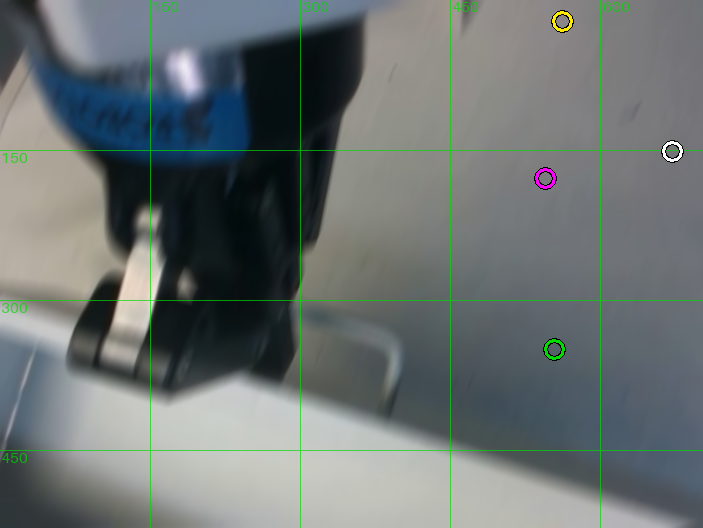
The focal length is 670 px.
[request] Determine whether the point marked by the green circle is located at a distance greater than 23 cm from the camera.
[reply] Yep
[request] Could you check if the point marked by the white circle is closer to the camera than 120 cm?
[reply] Yep
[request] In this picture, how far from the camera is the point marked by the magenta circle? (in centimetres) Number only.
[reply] 54.9
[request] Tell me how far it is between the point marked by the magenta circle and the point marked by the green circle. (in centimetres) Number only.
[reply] 13.8
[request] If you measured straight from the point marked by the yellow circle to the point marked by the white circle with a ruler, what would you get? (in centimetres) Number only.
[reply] 13.9
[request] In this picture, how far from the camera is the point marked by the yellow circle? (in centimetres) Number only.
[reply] 56.0
